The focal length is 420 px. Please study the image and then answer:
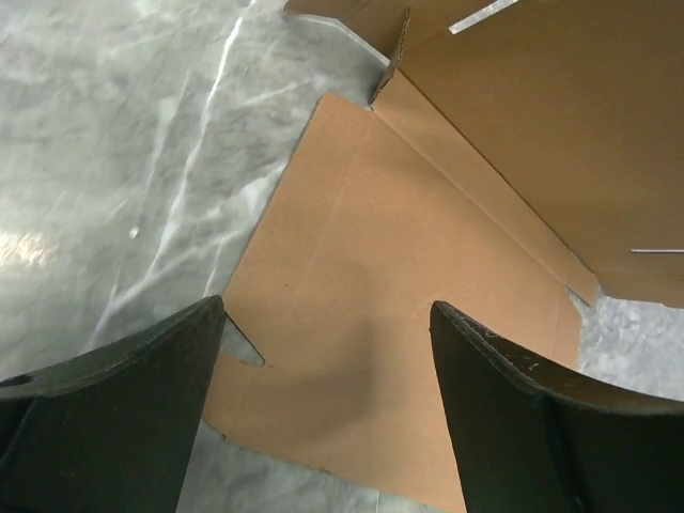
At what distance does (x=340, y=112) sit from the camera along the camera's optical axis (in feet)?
0.645

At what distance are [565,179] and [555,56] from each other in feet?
0.276

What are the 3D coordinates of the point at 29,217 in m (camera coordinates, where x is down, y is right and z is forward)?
(-0.013, -0.094, 0.125)

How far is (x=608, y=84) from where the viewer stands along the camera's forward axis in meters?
0.167

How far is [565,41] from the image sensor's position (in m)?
0.159

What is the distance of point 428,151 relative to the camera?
0.745ft

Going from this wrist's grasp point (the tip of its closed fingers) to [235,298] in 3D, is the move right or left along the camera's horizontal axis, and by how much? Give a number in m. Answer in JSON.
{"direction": "left", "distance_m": 0.034}

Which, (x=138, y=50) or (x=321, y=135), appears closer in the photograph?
(x=138, y=50)

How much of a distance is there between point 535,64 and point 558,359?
7.72 inches

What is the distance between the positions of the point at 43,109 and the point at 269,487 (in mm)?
152

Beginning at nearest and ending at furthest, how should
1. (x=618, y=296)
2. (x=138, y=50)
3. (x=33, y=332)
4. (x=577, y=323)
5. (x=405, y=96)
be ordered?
(x=33, y=332) < (x=138, y=50) < (x=405, y=96) < (x=577, y=323) < (x=618, y=296)

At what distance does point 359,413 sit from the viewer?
18.6cm

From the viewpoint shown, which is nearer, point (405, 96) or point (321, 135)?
point (321, 135)

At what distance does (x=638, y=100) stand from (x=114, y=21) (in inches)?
7.90

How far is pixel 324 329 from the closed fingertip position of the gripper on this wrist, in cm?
3.3

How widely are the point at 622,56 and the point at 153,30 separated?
173mm

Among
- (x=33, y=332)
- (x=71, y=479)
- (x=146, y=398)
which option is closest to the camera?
(x=71, y=479)

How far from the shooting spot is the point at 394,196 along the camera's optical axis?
21.1 centimetres

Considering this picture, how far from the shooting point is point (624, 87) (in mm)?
164

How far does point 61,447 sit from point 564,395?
0.082 metres

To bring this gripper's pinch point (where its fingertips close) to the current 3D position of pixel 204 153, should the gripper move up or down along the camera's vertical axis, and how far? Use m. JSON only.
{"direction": "up", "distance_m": 0.058}

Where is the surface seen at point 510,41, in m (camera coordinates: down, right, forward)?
(-0.090, 0.070, 0.170)

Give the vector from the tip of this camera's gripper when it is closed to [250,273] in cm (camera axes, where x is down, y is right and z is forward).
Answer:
(-1.2, -2.9, 1.4)

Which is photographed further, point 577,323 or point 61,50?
point 577,323

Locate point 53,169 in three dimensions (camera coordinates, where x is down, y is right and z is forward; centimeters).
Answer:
(-2.8, -9.0, 12.9)

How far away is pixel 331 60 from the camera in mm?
197

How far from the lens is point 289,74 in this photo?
0.183m
